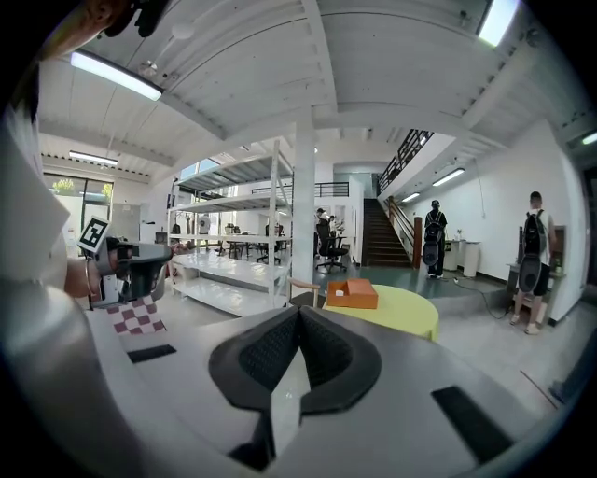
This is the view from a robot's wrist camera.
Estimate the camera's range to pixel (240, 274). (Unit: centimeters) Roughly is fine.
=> 143 cm
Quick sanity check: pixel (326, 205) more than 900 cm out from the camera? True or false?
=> false
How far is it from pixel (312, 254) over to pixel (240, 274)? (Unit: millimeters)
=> 899 mm
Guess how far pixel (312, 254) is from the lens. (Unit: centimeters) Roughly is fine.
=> 179 cm
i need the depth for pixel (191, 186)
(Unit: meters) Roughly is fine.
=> 1.97 m
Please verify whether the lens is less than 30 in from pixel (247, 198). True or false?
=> false
